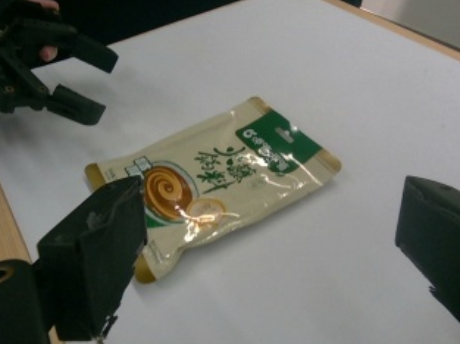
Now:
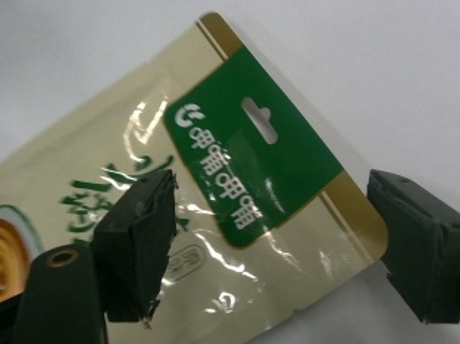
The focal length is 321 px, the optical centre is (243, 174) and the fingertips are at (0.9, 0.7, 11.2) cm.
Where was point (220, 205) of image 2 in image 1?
[270, 163]
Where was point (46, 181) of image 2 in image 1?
[181, 153]
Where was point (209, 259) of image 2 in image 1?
[268, 182]
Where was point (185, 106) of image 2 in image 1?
[247, 130]
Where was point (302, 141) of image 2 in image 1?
[304, 141]
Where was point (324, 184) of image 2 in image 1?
[315, 153]
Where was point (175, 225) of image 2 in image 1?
[250, 171]
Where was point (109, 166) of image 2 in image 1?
[214, 149]
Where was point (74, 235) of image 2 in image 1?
[205, 171]
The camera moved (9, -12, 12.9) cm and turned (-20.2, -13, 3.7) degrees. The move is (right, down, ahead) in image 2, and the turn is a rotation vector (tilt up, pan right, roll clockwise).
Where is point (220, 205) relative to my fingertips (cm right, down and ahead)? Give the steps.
Match in image 1: (270, 163)
Lens distortion: small
With the camera's turn undone = (270, 163) rotated by (20.2, 13, -3.7) degrees = (347, 35)
Parallax in y = 35 - 205 = -170 px
Pixels from centre = 35 - 174 = -139 px
Depth = (focal length * move down - pixels from centre * move ahead) / parallax = (321 * (-12) - (-139) * 12.9) / (-170) = (-3852 - (-1793.1)) / (-170) = -2058.9 / (-170) = 12.1 cm
Right of the camera = (x - centre x) * depth / focal length = (220 - 243) * 12.1 / 321 = -0.9 cm
Down from the camera = (y - centre y) * depth / focal length = (205 - 174) * 12.1 / 321 = 1.2 cm
From the fingertips = (right, down, depth) - fingertips = (-0.9, 1.2, 12.1) - (0.9, 0.7, 11.2) = (-1.8, 0.5, 0.9) cm
Would the fingertips close on that exact spot? maybe
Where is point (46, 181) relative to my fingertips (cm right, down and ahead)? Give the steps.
Match in image 1: (181, 153)
Lens distortion: small
With the camera's turn undone = (181, 153) rotated by (20.2, 13, -3.7) degrees = (248, 35)
Parallax in x = 248 - 46 = 202 px
Pixels from centre = 248 - 243 = 5 px
Depth = (focal length * move right - pixels from centre * move ahead) / parallax = (321 * 9 - 5 * 12.9) / 202 = (2889 - 64.5) / 202 = 2824.5 / 202 = 14.0 cm
Right of the camera = (x - centre x) * depth / focal length = (46 - 243) * 14.0 / 321 = -8.6 cm
Down from the camera = (y - centre y) * depth / focal length = (181 - 174) * 14.0 / 321 = 0.3 cm
From the fingertips = (right, down, depth) - fingertips = (-8.6, 0.3, 14.0) - (0.9, 0.7, 11.2) = (-9.5, -0.4, 2.8) cm
Would the fingertips close on that exact spot? no
